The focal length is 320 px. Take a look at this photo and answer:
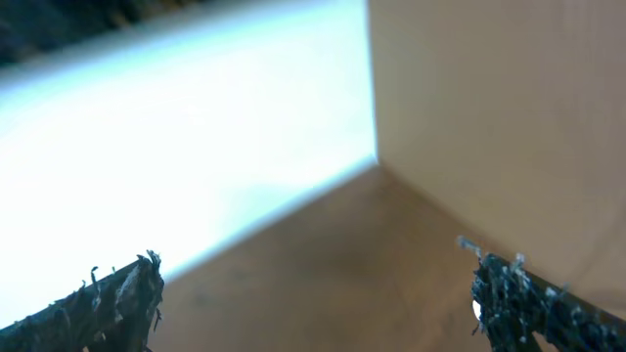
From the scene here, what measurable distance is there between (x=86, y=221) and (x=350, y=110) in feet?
1.588

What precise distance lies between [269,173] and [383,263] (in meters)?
0.260

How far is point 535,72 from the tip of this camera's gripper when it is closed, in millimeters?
386

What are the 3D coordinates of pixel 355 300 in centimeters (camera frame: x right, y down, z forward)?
(7.1, 19.8, 49.5)

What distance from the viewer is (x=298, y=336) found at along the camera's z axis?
1.538 feet

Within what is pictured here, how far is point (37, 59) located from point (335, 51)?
416 mm

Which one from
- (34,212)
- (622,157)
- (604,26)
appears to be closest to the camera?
(604,26)

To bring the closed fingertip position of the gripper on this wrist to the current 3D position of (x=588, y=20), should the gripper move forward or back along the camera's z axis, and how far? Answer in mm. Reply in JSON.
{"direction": "forward", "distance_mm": 196}

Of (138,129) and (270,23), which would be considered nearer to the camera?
(138,129)

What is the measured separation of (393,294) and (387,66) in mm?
380

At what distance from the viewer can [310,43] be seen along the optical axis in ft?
1.698

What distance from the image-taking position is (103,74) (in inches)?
15.09

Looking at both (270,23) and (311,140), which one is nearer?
(270,23)

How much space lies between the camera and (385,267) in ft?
1.736

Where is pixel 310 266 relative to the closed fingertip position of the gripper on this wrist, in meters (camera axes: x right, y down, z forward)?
(0.001, 0.126, 0.460)

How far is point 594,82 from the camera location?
308 mm

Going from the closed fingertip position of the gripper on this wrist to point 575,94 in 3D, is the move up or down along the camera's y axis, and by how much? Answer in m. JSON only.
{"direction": "up", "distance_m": 0.118}

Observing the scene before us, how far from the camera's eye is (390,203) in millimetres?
631

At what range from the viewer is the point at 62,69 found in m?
0.372

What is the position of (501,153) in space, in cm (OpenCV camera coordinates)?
(26.5, -2.9, 43.7)

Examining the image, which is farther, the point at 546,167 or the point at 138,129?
the point at 138,129

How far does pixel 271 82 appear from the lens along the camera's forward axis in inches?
20.14

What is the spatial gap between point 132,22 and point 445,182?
0.550m

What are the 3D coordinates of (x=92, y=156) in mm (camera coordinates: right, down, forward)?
(-289, -23, 419)

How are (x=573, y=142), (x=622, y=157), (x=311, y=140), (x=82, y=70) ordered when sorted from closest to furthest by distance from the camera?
(x=622, y=157), (x=573, y=142), (x=82, y=70), (x=311, y=140)

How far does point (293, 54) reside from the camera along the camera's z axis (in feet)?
1.674

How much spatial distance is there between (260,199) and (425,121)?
1.093ft
